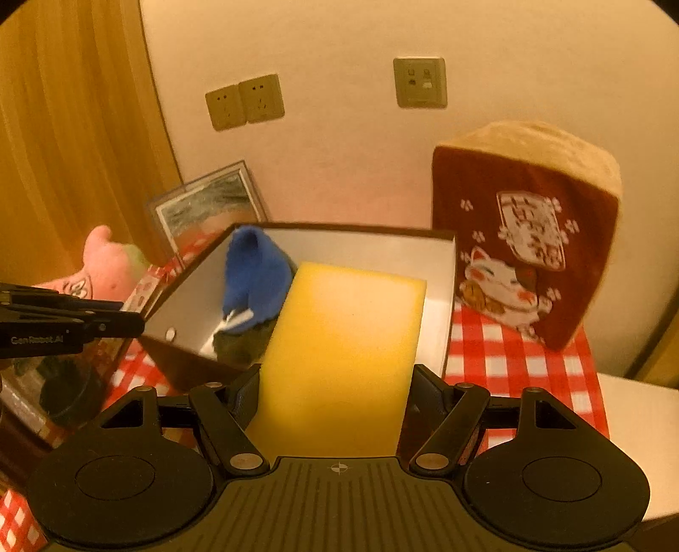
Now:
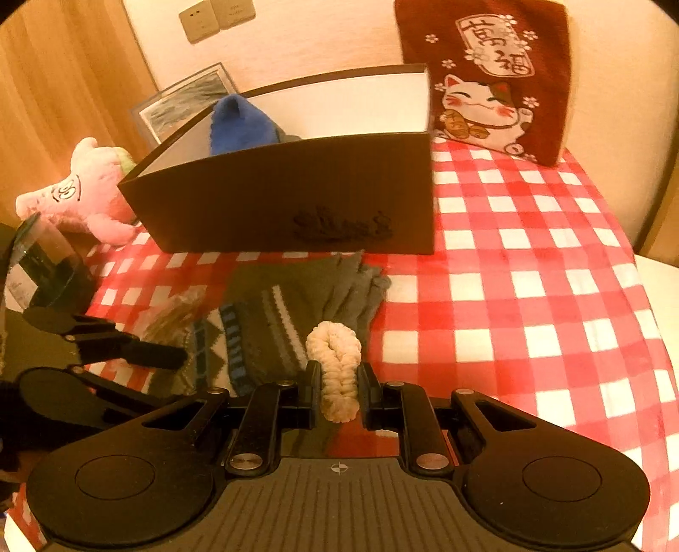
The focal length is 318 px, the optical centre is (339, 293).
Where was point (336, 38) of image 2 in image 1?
[366, 155]
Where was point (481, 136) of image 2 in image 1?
[496, 312]
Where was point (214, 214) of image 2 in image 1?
hidden
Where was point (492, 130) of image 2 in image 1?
[508, 310]
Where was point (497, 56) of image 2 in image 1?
[531, 241]
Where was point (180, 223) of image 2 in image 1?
[193, 382]
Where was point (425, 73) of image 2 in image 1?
[452, 242]
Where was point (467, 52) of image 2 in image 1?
[501, 229]
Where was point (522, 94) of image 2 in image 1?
[547, 284]
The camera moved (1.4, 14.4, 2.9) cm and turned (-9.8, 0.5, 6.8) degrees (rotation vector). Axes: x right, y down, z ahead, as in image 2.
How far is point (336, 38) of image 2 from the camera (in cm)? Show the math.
Same point in image 1: (366, 155)
Lens distortion: too large to triangulate
Depth ≈ 46.6 cm
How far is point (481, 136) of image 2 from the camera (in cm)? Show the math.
Same point in image 1: (496, 312)
Lens distortion: too large to triangulate
Depth ≈ 35.9 cm
